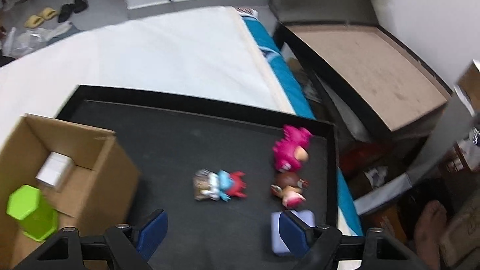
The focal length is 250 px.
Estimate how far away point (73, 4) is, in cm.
134.1
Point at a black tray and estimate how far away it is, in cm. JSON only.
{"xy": [172, 135], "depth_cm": 33.8}
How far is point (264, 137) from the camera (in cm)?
34.0
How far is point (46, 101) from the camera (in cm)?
36.9
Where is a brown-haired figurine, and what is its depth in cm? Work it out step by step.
Position in the image: (288, 186)
Opposite edges: (282, 199), (299, 176)
Span in pixels = √((299 - 282)² + (199 - 176)²) = 29 px
Physical span ≈ 3.4 cm
Distance from the camera = focal length · physical span / span in pixels = 250 · 3.4 / 29 = 29.3 cm
